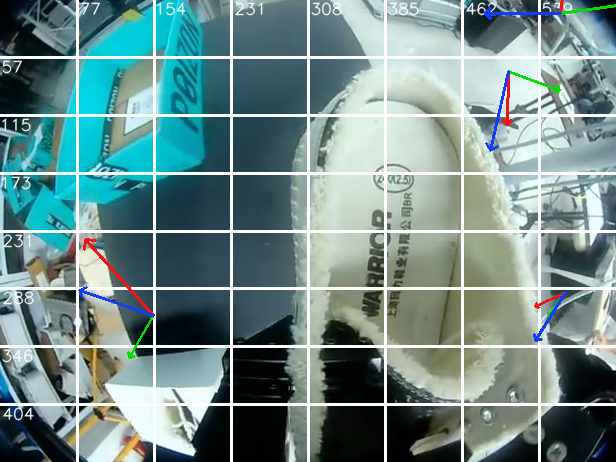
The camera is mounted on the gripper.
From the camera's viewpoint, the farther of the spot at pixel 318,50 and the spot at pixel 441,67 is the spot at pixel 441,67.
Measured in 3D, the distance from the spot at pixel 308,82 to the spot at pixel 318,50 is 10.0cm.
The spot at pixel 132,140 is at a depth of 38.2cm.
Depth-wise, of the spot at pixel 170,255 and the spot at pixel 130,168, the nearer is the spot at pixel 130,168.
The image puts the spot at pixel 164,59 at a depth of 23.3cm.
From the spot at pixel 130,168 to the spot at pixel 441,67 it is 179.7cm.
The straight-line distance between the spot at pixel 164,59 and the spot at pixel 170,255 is 35.3cm.
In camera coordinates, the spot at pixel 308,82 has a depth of 39.3cm.
